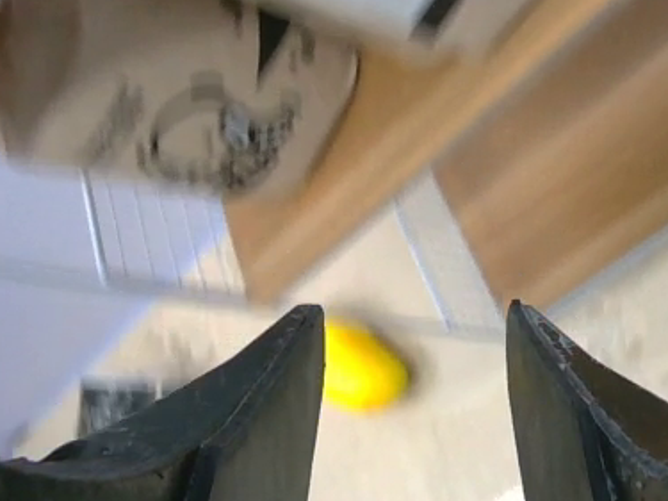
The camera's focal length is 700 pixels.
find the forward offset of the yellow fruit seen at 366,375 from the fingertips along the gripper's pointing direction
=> 6.9 in.
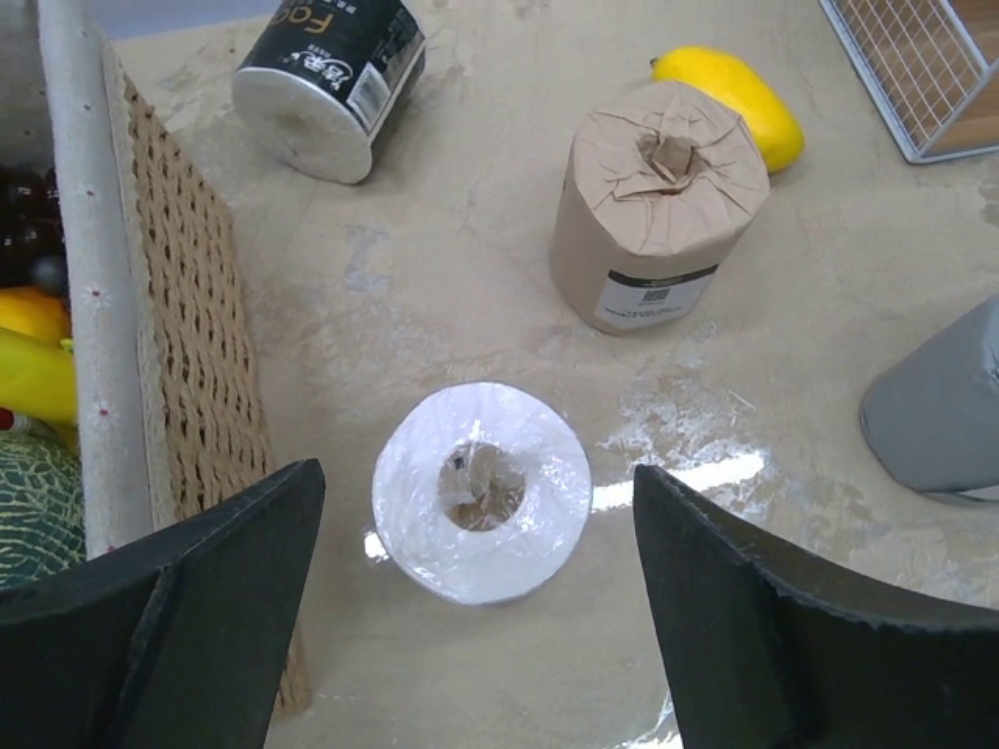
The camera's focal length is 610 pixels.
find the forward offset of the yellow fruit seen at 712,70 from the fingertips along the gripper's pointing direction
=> 14.0 in.
